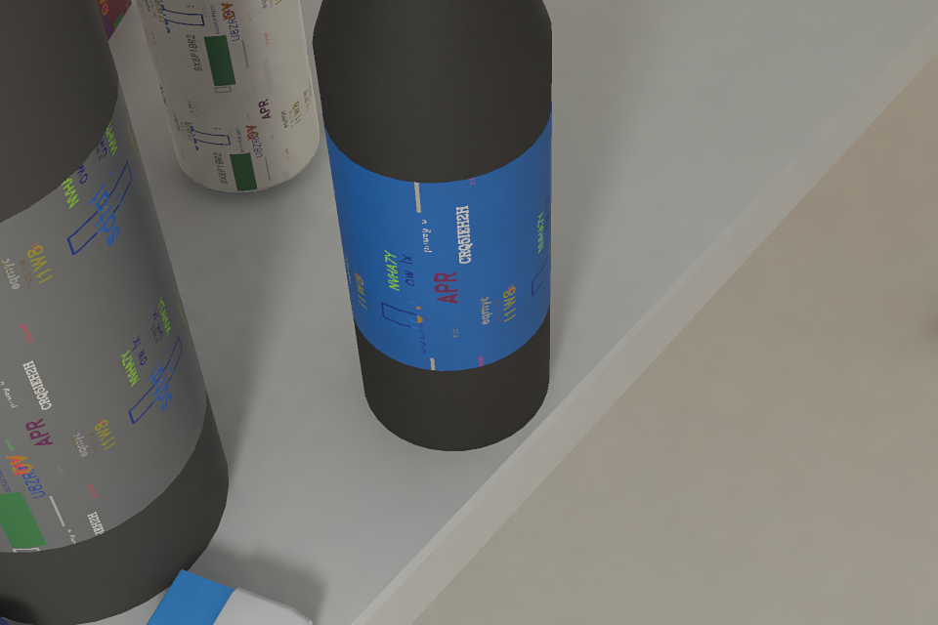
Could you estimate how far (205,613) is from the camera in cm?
40.8

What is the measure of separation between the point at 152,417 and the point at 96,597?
6.5cm

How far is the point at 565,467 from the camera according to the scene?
1376mm

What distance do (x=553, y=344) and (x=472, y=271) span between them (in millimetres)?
94

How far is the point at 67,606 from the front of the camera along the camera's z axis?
1.342 ft

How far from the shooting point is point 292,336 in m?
0.484

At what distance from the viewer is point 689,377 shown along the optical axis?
144.0 cm

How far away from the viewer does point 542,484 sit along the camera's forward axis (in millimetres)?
1364

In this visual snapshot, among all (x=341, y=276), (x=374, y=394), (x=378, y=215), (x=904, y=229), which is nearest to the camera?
(x=378, y=215)

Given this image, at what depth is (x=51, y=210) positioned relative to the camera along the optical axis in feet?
1.024

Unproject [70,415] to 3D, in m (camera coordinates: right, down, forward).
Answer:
(-0.096, 0.025, 0.353)

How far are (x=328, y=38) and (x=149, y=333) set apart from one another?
0.085 m

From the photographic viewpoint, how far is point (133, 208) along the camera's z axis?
1.122 feet

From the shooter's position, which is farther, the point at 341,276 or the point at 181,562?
the point at 341,276

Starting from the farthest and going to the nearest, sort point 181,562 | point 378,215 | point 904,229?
1. point 904,229
2. point 181,562
3. point 378,215

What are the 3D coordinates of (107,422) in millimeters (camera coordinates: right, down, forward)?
(-89, 27, 363)

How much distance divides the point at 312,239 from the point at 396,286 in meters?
0.122

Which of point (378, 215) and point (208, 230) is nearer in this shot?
point (378, 215)

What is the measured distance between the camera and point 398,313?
0.407 m

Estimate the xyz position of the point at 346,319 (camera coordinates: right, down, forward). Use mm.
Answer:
(-41, 2, 488)

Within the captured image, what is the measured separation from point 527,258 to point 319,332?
109mm

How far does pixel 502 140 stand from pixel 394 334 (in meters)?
0.079
